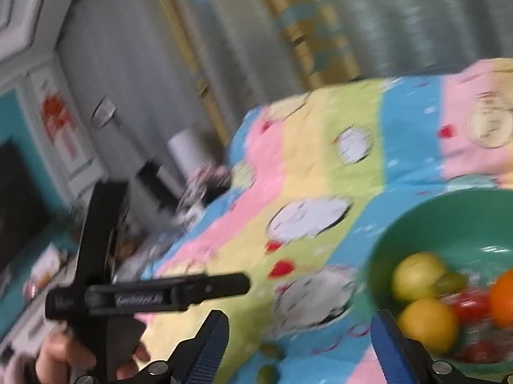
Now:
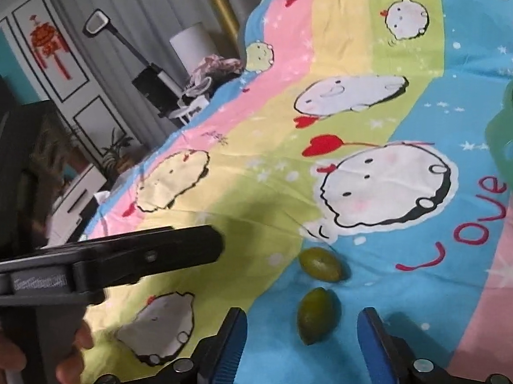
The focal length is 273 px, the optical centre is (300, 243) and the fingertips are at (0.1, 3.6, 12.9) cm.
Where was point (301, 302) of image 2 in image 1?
[258, 371]
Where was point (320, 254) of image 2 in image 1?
[270, 345]
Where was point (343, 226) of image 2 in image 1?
[286, 329]
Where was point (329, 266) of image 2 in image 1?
[275, 351]
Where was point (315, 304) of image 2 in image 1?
[265, 373]
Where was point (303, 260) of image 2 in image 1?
[261, 349]
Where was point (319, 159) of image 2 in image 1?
[278, 281]
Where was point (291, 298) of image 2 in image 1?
[254, 369]
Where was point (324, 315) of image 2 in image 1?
[269, 379]
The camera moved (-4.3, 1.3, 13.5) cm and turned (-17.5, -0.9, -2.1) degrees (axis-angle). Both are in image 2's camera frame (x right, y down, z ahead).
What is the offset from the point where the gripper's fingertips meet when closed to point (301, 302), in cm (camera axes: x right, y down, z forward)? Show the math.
Match in image 1: (258, 371)
Lens distortion: too large to triangulate
Depth ≈ 14.7 cm
Right of the camera = (x - centre x) × depth / focal length = (301 - 300) × 14.7 / 273 = 0.1 cm
Down from the camera = (y - centre y) × depth / focal length = (302 - 243) × 14.7 / 273 = 3.2 cm
Offset = (right, down, depth) - fingertips = (0.1, 3.2, 14.7) - (0.1, 3.6, 12.9) = (0.0, -0.4, 1.8) cm
Between the fingers? no
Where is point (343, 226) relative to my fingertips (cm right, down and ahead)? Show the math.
Match in image 1: (286, 329)
Lens distortion: small
With the camera's turn undone = (286, 329) rotated by (17.5, 0.9, 2.1) degrees = (289, 242)
Disparity in x = 289 - 343 = -54 px
Pixels from centre = 289 - 300 = -11 px
Depth = (focal length × move right - pixels from centre × move ahead) / disparity = (273 × (-4.3) - (-11) × 13.5) / (-54) = (-1173.9 - (-148.5)) / (-54) = -1025.4 / (-54) = 19.0 cm
Right of the camera = (x - centre x) × depth / focal length = (343 - 300) × 19.0 / 273 = 3.0 cm
Down from the camera = (y - centre y) × depth / focal length = (226 - 243) × 19.0 / 273 = -1.2 cm
Offset = (right, down, depth) - fingertips = (3.0, -1.2, 19.0) - (0.1, 3.6, 12.9) = (2.9, -4.8, 6.1) cm
Between the fingers? no
